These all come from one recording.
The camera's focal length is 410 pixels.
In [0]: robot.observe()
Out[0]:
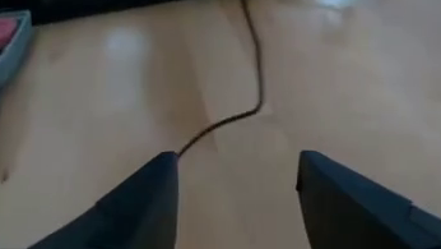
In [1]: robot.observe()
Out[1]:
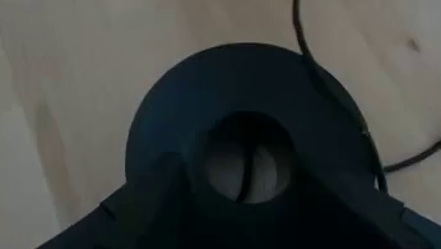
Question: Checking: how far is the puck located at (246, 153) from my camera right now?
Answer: about 5.6in

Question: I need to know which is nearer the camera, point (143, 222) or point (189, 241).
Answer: point (143, 222)

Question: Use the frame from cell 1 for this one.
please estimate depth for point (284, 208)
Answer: about 4.6in

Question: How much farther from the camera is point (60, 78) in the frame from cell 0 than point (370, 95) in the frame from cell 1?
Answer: 7.6in

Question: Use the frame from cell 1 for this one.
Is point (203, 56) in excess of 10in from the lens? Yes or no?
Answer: no

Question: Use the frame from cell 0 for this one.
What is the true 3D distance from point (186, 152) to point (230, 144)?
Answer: about 1.1in

